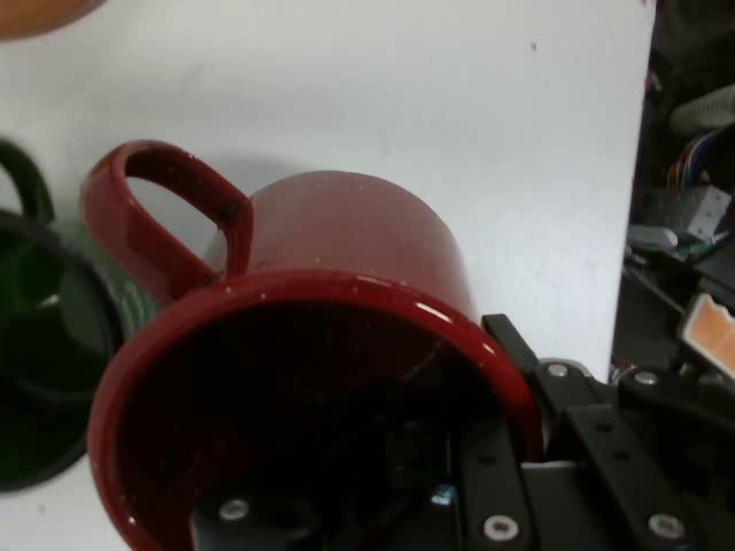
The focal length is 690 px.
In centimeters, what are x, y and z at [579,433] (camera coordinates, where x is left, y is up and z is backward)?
(-3.5, -2.7, -11.7)

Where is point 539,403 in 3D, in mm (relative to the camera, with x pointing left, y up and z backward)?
(-36, -27, -146)

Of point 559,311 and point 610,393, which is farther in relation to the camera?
point 559,311

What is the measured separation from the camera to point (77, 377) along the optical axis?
0.297 meters

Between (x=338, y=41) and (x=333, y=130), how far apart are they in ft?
0.117

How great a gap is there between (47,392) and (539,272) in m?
0.215

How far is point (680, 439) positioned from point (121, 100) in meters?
0.244

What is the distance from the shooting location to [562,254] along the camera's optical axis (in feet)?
0.986

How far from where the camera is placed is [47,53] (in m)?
0.284

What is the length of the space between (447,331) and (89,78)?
0.221 m

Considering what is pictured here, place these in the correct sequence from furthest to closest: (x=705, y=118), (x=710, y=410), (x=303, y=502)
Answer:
1. (x=705, y=118)
2. (x=710, y=410)
3. (x=303, y=502)

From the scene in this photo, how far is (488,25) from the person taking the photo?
28.9 centimetres

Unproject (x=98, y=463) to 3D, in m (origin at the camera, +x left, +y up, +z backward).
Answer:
(0.053, -0.037, -0.139)

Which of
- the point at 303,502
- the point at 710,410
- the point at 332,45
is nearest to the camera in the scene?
the point at 303,502

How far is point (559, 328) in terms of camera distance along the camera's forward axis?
30.4 cm

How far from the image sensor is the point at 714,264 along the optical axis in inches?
25.25

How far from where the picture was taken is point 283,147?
0.291 meters

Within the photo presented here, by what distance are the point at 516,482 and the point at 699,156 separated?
632 mm

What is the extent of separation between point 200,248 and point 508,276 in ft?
0.435

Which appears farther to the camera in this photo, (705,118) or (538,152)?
(705,118)

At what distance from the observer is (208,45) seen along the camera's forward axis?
28.6cm

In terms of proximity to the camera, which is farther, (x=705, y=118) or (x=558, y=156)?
(x=705, y=118)

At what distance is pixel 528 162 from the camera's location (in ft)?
0.970
